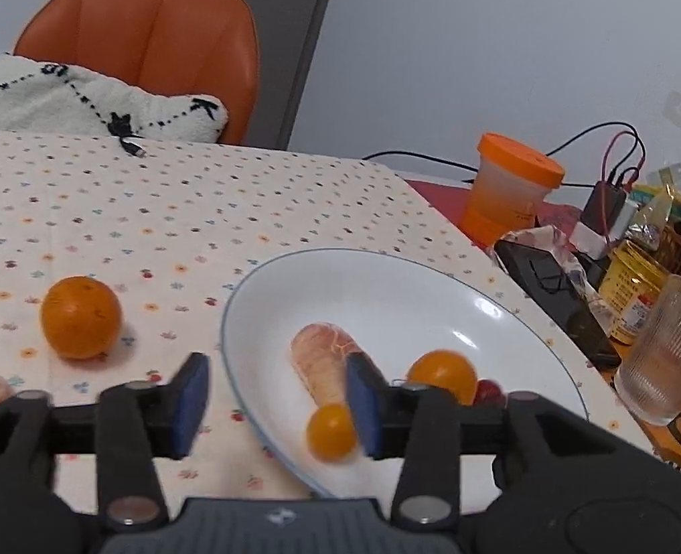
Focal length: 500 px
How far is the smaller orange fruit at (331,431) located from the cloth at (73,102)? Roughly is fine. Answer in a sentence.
The cloth at (73,102) lies at a distance from the smaller orange fruit at (331,431) of about 29 in.
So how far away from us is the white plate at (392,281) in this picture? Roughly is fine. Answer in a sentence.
In camera coordinates, the white plate at (392,281) has a depth of 13 in.
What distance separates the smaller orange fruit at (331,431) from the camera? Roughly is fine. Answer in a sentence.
As far as I can tell, the smaller orange fruit at (331,431) is 8 in from the camera.
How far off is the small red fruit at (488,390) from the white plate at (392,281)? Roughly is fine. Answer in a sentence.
The distance from the white plate at (392,281) to the small red fruit at (488,390) is 4 in.
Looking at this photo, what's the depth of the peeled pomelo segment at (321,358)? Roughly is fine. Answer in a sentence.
The range from the camera to the peeled pomelo segment at (321,358) is 10 in.
